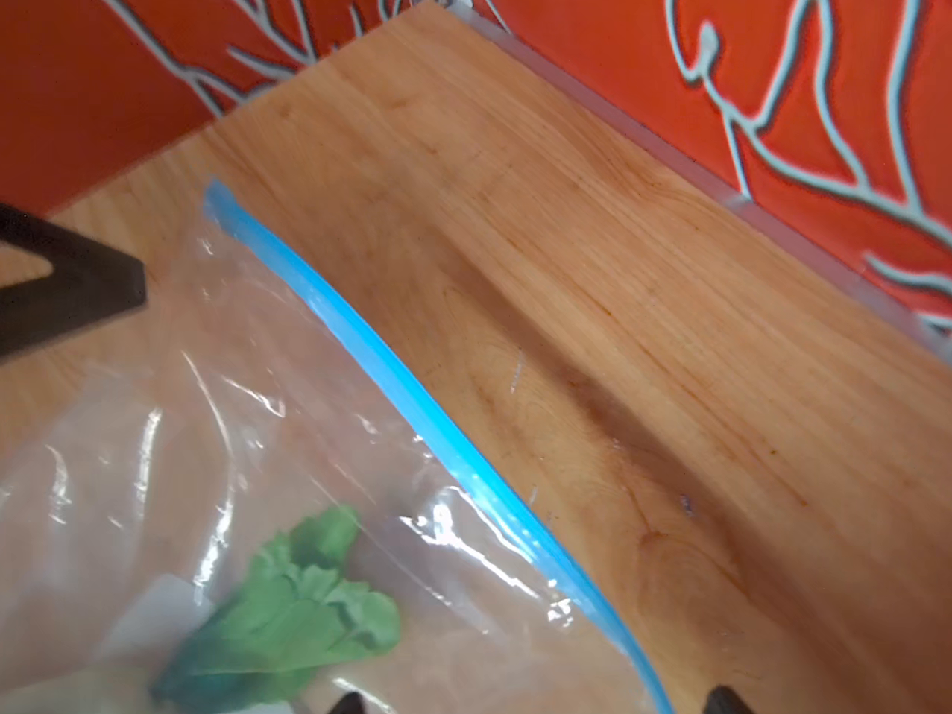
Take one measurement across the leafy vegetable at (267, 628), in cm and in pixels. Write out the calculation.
Physical span ≈ 5.0 cm
Edge pixels: (243, 579), (299, 692)
Span in the image = √((299 - 243)² + (692 - 579)²) = 126 px
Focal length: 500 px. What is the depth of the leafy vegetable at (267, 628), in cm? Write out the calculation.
Depth = focal length · physical span / span in the image = 500 · 5.0 / 126 = 19.8 cm
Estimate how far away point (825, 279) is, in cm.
27.3
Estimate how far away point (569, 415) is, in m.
0.241
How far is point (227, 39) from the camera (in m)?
0.398
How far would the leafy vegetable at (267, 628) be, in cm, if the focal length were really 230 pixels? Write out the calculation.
Depth = focal length · physical span / span in the image = 230 · 5.0 / 126 = 9.1 cm
